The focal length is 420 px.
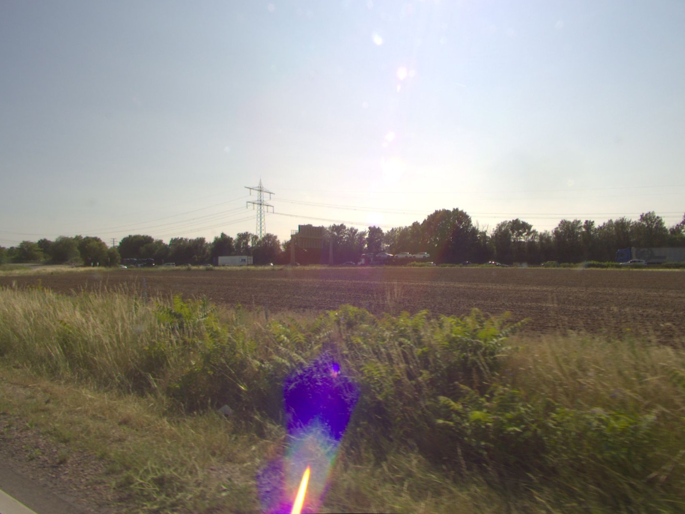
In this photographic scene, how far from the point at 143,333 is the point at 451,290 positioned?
1573 centimetres

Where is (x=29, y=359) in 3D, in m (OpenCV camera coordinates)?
(-5.35, 1.69, 7.28)

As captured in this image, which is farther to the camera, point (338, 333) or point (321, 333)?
point (321, 333)

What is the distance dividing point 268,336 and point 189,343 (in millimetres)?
1914

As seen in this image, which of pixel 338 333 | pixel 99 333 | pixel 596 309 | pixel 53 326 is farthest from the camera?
pixel 596 309

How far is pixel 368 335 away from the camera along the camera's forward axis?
6089 mm

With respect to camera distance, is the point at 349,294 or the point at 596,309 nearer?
the point at 596,309

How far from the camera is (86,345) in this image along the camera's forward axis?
702 centimetres

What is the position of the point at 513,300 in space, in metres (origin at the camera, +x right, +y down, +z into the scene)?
(6.33, 1.52, 15.33)

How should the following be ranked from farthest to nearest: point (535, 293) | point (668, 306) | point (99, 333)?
point (535, 293), point (668, 306), point (99, 333)

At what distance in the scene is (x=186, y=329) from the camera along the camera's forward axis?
23.4ft

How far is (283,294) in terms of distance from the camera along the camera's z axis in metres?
17.5

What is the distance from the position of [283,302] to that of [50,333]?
740 centimetres

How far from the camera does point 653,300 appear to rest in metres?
15.9

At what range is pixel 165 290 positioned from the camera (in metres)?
19.8

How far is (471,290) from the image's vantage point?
66.2 ft

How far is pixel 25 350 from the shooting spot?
7.65 m

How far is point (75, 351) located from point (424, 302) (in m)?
10.4

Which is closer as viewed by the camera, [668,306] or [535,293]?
[668,306]

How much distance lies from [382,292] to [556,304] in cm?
697

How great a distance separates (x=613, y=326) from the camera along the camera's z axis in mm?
9601

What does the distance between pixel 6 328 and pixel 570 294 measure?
64.1 feet

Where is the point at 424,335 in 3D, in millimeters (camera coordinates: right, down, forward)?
(1063, 966, 5372)
